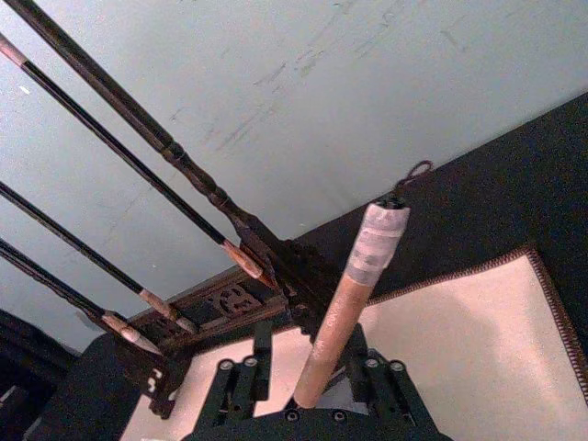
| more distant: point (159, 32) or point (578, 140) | point (159, 32) |
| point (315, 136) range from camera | 15.6 inches |
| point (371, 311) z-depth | 12.1 inches |
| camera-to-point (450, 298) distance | 10.4 inches |
